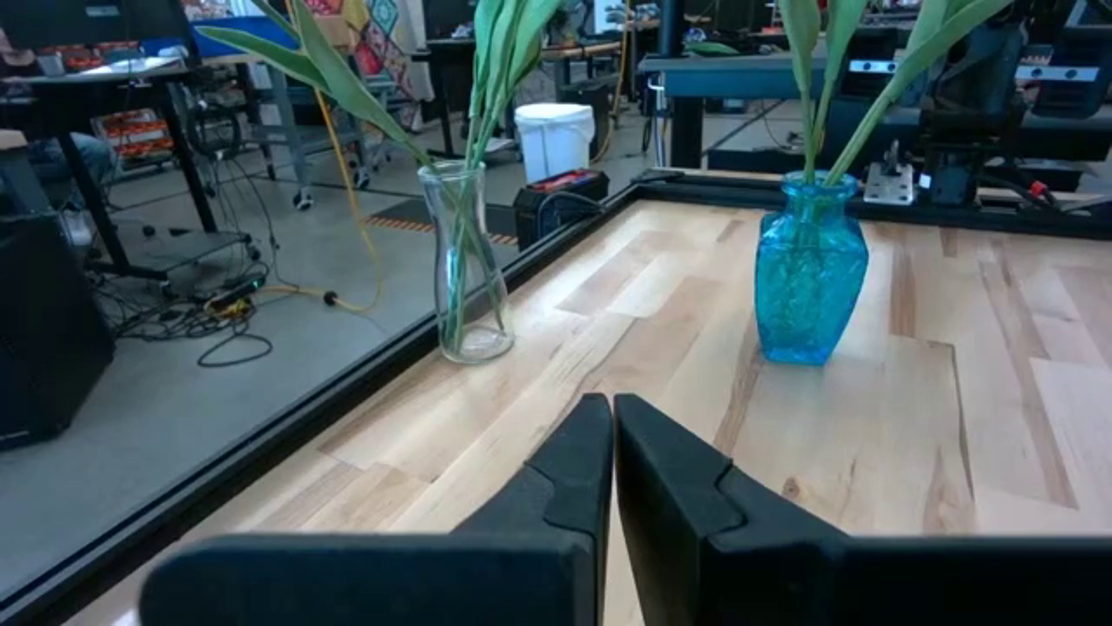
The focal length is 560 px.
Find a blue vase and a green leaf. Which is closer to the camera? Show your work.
Blue vase: pixel (812, 253), depth ≈ 35.8 cm
Green leaf: pixel (287, 59), depth ≈ 28.4 cm
Compare the depths: 28.4 < 35.8
Closer: green leaf
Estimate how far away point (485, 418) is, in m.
0.36
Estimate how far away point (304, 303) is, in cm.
252.5
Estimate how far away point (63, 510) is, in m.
1.46
